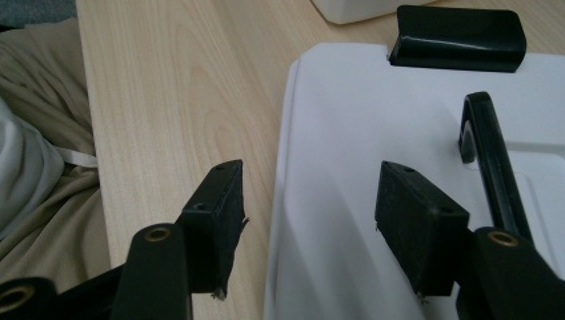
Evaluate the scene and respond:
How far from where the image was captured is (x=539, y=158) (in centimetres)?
14.1

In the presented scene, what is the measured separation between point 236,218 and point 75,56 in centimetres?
30.8

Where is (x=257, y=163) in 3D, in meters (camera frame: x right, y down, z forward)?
(-0.014, 0.002, 0.165)

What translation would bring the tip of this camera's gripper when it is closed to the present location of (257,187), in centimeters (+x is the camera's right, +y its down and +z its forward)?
(-2.2, 0.9, 4.6)

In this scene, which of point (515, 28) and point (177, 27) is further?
point (177, 27)

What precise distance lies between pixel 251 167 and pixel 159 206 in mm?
53

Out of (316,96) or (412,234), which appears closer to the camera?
(412,234)

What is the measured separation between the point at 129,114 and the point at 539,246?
22.2 cm

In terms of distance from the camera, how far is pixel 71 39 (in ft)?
0.979

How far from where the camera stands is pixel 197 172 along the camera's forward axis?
16.2cm

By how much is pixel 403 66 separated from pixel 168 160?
0.142 meters

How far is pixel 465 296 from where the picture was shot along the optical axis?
65 mm

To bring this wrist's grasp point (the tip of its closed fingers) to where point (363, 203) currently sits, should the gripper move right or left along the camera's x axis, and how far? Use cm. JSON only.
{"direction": "right", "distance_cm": 2.7}

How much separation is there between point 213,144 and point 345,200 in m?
0.084

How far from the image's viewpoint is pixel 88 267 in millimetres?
212

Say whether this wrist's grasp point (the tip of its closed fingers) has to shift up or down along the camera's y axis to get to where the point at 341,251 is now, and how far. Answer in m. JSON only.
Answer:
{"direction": "down", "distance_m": 0.031}

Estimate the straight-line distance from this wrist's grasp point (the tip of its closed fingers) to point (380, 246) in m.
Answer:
0.044

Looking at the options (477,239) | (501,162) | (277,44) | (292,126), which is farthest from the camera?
(277,44)

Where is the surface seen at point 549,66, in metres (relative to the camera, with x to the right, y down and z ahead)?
(0.147, -0.052, 0.159)

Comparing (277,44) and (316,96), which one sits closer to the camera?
(316,96)

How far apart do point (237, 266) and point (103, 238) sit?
0.148 m

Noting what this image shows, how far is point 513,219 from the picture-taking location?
72 millimetres

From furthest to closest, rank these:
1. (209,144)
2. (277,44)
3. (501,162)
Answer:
(277,44), (209,144), (501,162)

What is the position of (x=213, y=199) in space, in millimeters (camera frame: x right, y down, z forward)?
(-18, 10, 76)

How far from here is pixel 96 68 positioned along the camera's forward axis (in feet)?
0.636

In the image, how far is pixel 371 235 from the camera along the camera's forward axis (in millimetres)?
121

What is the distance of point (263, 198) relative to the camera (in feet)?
0.513
